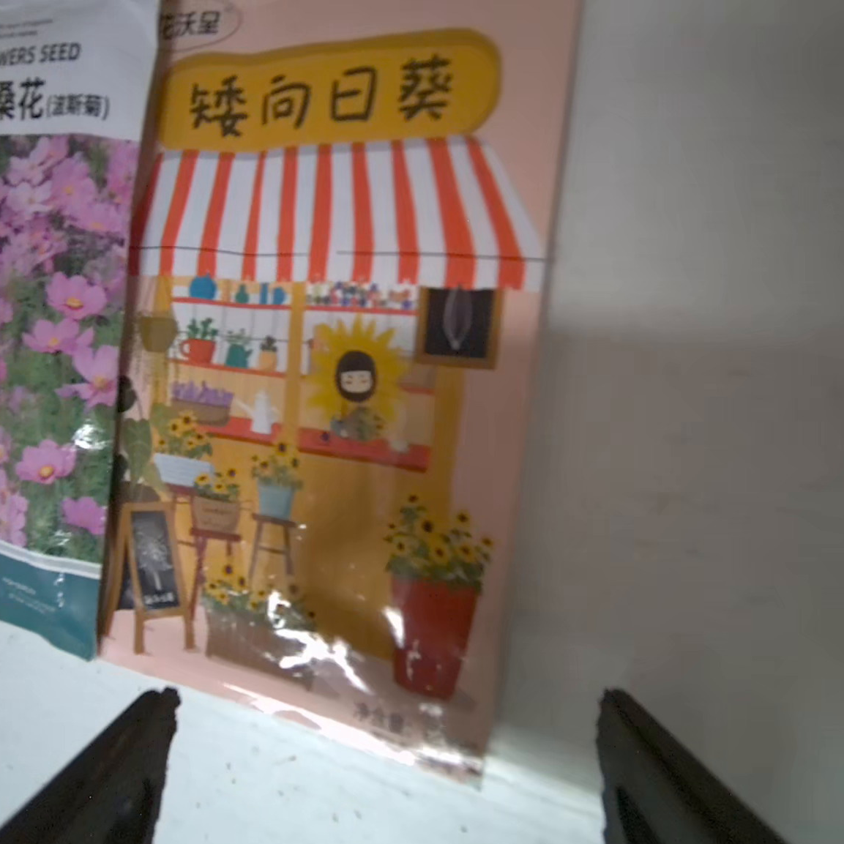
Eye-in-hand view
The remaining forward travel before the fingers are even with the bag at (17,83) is 9.5 centimetres.
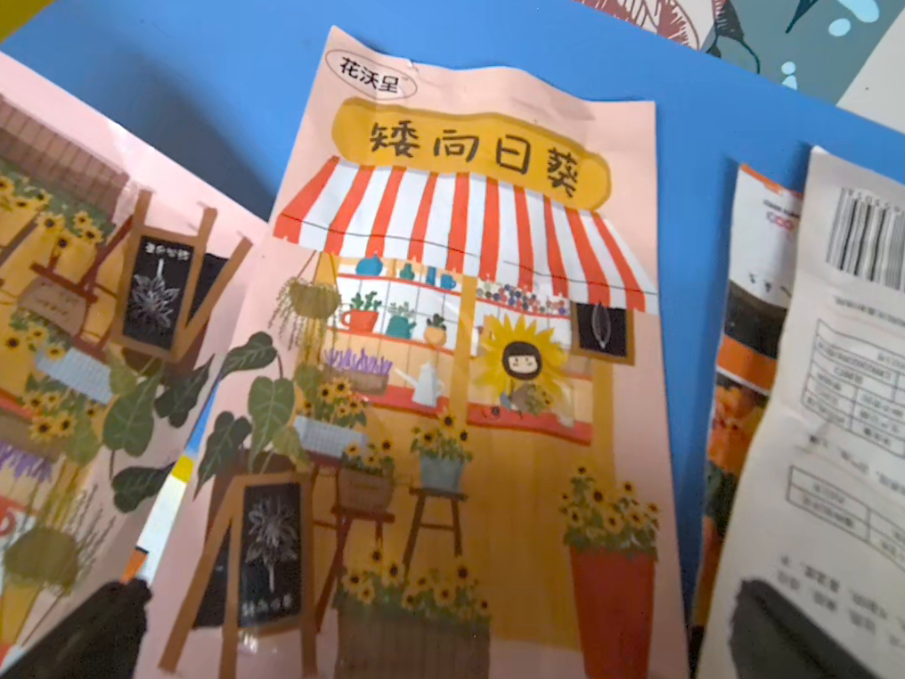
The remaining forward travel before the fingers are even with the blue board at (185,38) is 15.5 centimetres.
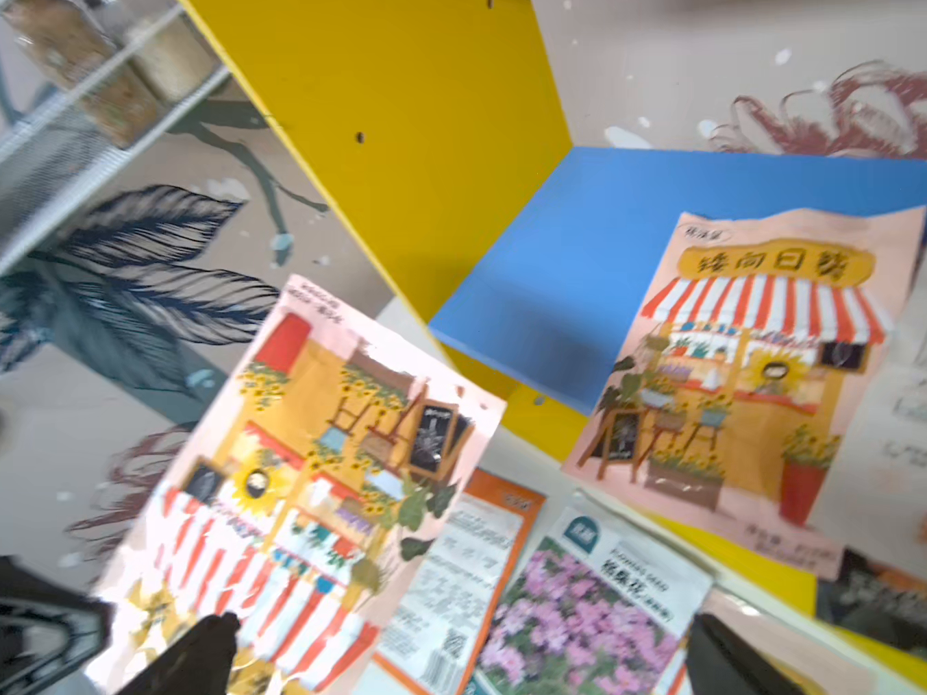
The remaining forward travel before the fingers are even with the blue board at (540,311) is 23.4 centimetres.
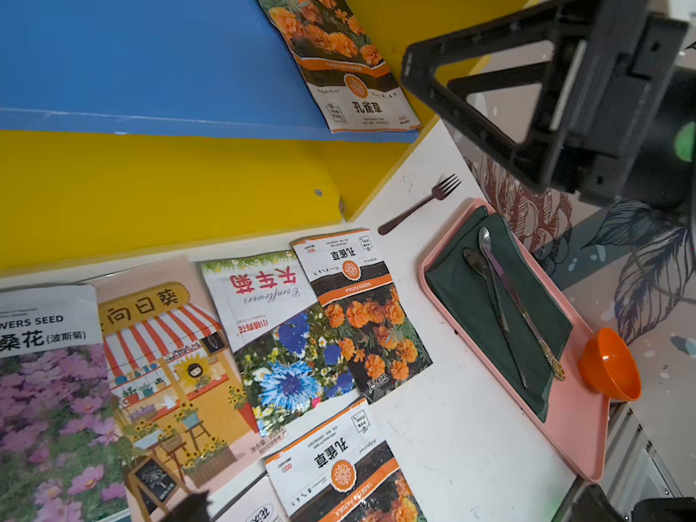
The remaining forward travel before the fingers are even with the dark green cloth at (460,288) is 41.0 centimetres.
